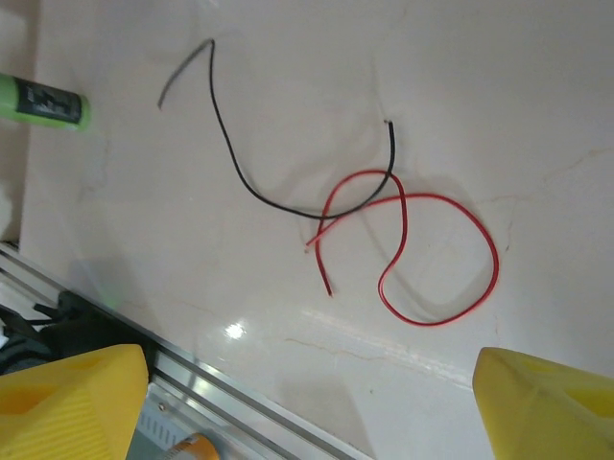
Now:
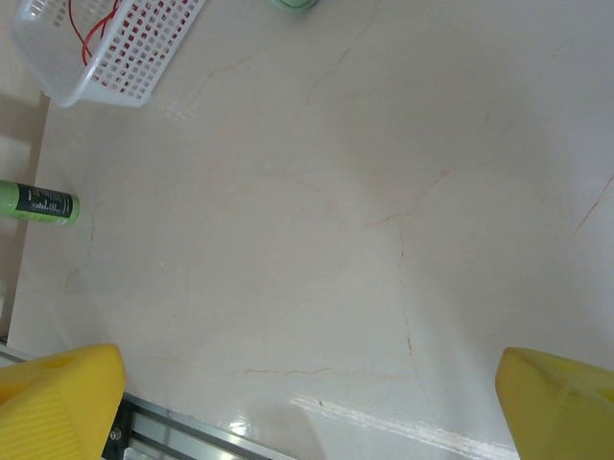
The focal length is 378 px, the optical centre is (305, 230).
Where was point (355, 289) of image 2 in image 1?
[435, 278]
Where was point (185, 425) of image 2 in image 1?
[213, 377]
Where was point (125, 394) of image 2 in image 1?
[147, 331]
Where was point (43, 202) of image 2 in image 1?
[47, 104]
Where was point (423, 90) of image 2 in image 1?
[593, 18]
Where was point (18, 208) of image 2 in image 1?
[19, 110]
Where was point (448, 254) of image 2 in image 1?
[574, 261]
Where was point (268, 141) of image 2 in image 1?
[339, 63]
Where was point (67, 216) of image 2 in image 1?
[76, 122]
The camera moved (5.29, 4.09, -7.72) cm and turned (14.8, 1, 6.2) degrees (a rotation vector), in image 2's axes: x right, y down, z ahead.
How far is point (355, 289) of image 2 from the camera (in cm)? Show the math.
Match in image 1: (435, 278)
Lens distortion: small
With the camera's turn undone = (435, 278) rotated by (-14.8, -1, -6.2) degrees = (446, 367)
Disparity in x = 446 − 355 = 91 px
Pixels from centre = 446 − 305 = 141 px
Depth = (focal length × move right − pixels from centre × move ahead) ÷ disparity = (378 × 5.29 − 141 × (-7.72)) ÷ 91 = (1999.62 − (-1088.52)) ÷ 91 = 3088.14 ÷ 91 = 33.9 cm
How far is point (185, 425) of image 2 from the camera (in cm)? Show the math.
Match in image 1: (213, 377)
Lens distortion: small
With the camera's turn undone = (213, 377) rotated by (-14.8, -1, -6.2) degrees = (216, 518)
Disparity in y = 518 − 425 = 93 px
Pixels from centre = 518 − 230 = 288 px
Depth = (focal length × move down − pixels from centre × move ahead) ÷ disparity = (378 × 4.09 − 288 × (-7.72)) ÷ 93 = (1546.02 − (-2223.36)) ÷ 93 = 3769.38 ÷ 93 = 40.5 cm
